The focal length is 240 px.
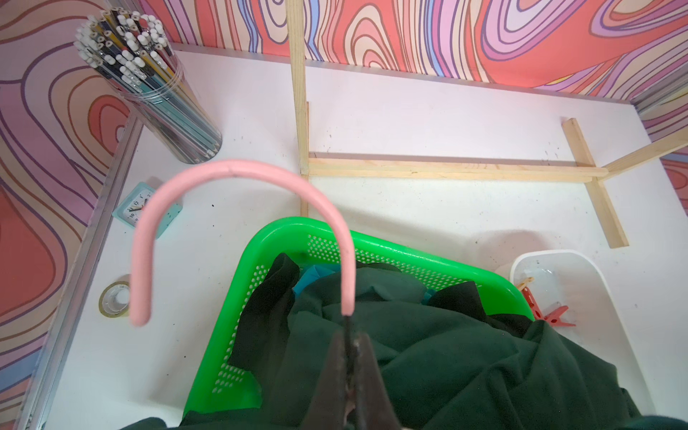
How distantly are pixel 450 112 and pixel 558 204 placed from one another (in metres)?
0.280

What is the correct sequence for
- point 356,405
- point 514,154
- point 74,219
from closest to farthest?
point 356,405, point 74,219, point 514,154

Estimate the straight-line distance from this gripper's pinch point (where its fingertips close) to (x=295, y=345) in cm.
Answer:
16.0

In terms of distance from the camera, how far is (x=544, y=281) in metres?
0.424

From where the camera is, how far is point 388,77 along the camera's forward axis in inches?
21.23

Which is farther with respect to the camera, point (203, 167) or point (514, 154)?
point (514, 154)

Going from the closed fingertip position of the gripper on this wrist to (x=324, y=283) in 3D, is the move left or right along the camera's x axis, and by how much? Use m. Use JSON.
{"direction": "left", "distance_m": 0.025}

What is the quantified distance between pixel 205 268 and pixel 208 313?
0.061 m

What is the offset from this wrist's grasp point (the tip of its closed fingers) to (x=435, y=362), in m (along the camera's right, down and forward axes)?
(0.089, 0.089, 0.141)

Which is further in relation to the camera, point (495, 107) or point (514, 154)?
point (495, 107)

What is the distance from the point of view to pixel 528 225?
0.461m

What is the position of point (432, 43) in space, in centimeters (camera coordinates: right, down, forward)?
(18.8, -33.7, 51.6)

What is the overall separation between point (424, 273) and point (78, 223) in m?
0.540

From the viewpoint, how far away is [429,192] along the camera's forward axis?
0.455 meters

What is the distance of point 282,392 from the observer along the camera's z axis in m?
0.228

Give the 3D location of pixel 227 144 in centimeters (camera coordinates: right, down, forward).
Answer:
(-21.3, -11.3, 43.3)

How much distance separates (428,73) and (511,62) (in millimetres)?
185

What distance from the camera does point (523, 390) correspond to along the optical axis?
0.219 metres

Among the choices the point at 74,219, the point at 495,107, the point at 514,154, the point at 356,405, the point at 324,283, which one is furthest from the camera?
the point at 495,107

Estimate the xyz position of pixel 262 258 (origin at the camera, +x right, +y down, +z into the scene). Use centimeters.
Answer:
(-10.4, 5.5, 30.4)

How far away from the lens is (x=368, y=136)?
0.478 m

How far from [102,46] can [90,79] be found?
9.51 inches

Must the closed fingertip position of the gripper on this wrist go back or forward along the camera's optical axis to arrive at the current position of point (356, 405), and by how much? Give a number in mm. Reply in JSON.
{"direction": "back", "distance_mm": 33}

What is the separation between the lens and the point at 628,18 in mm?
471

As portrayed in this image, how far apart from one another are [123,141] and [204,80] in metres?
0.183

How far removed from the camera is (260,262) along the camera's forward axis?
0.986ft

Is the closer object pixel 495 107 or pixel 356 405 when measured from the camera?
pixel 356 405
